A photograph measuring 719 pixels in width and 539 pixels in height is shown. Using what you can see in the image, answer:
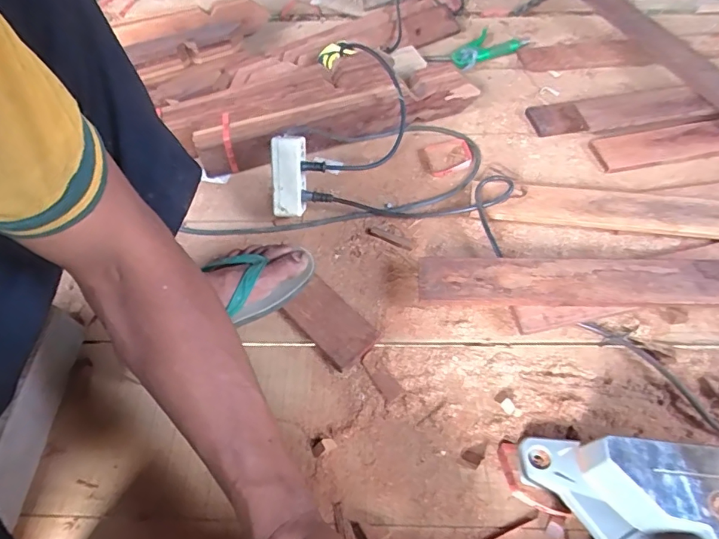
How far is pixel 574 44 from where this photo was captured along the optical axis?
905 millimetres

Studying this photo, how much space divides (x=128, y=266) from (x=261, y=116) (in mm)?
463

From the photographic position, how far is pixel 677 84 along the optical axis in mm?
783

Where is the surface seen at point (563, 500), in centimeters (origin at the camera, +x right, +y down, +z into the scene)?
(19.4, 21.9, 44.6)

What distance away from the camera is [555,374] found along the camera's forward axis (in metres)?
0.53

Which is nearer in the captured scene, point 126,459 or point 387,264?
point 126,459

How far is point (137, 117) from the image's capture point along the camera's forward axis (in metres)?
0.50

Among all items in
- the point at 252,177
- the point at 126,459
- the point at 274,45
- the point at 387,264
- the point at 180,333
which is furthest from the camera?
the point at 274,45

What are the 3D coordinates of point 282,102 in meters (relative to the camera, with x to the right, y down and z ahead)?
(-0.121, -0.265, 0.748)

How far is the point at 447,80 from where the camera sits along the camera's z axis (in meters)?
0.76

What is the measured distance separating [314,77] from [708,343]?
679 mm

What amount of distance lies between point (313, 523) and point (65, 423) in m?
0.34

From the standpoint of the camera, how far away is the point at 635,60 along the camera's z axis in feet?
2.84

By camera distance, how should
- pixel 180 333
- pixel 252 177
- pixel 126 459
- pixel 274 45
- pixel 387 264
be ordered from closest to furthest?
pixel 180 333
pixel 126 459
pixel 387 264
pixel 252 177
pixel 274 45

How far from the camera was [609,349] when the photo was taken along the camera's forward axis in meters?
0.55

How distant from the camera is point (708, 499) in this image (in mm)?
390

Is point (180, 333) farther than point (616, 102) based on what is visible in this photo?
No

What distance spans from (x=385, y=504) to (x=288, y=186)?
40.8 centimetres

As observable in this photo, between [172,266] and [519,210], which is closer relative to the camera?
[172,266]

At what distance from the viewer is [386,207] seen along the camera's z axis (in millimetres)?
694

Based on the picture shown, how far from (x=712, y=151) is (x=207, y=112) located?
0.79 metres

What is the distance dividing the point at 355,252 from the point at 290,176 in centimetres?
13.5

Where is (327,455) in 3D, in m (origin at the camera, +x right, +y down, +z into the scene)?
(-0.033, 0.195, 0.497)
